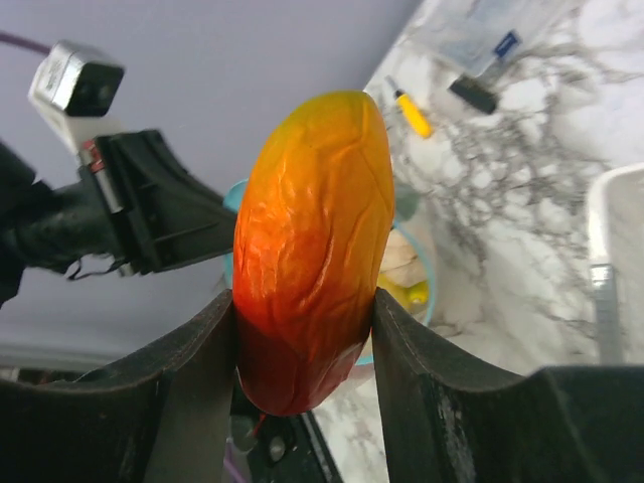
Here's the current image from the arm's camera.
closest to lens, the glossy orange-red toy fruit seen at (312, 252) or the point at (179, 146) ... glossy orange-red toy fruit seen at (312, 252)
closest to lens, the point at (2, 177) or the point at (572, 275) ... point at (2, 177)
closest to lens, the point at (199, 255) or the point at (200, 163) ... point at (199, 255)
point-to-point distance the point at (200, 163)–the glossy orange-red toy fruit seen at (312, 252) (centimeters) ... 59.9
Distance (the point at (179, 146), the point at (201, 141)) (centimeters) ... 3.6
the point at (2, 177)–the point at (572, 275) distance (centimeters) ... 44.2
camera-to-point at (3, 336) distance (centimeters) ... 69.3
depth reading for the point at (201, 141) (centimeters) ... 64.0
